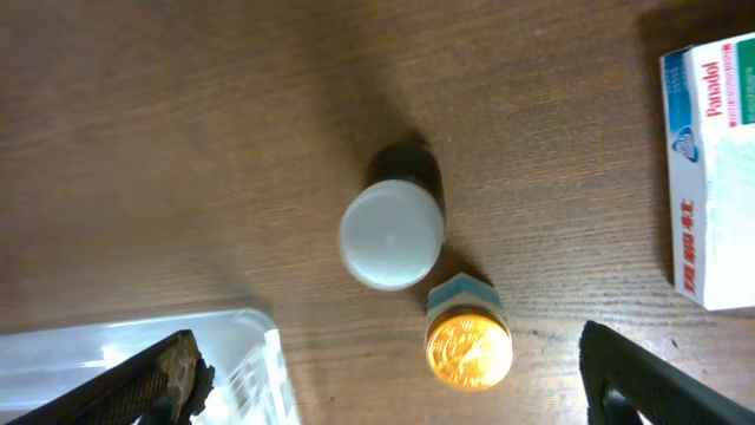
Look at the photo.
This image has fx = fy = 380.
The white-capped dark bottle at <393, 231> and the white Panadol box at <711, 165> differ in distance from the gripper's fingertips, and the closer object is the white-capped dark bottle.
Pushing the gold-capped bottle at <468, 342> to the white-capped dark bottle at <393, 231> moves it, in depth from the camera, closer
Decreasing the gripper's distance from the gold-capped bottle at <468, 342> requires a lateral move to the right.
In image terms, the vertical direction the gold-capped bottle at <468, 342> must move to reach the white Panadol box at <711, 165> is up.
